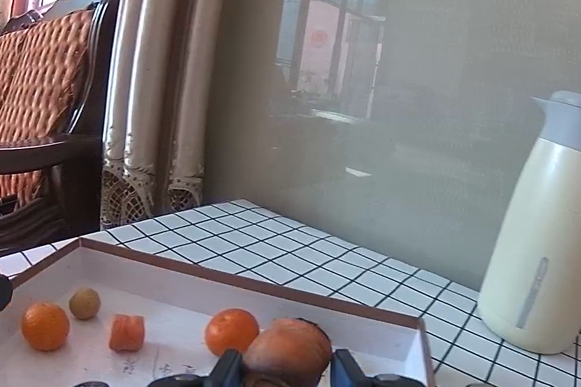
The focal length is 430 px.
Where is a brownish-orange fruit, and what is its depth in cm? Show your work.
Pixel: (289, 362)
Endpoints: (251, 344), (321, 378)
Apparent span = √((321 − 251)² + (378 − 344)²) = 78 px
True span ≈ 2.5 cm
Distance = focal length × true span ÷ apparent span = 430 × 2.5 ÷ 78 = 13.8 cm
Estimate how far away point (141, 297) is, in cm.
39.5
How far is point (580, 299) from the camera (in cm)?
37.4
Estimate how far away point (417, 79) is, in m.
0.54
